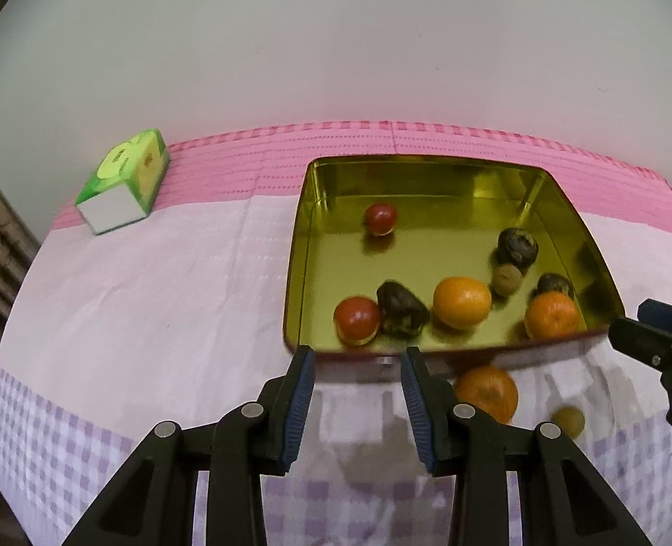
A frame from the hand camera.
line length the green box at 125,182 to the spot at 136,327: 16.5 centimetres
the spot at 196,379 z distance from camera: 18.6 centimetres
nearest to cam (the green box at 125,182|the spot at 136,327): the spot at 136,327
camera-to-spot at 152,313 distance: 22.1 centimetres
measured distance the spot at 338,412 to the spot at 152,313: 17.7 centimetres
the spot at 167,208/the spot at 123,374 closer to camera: the spot at 123,374
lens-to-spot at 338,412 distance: 17.0 centimetres
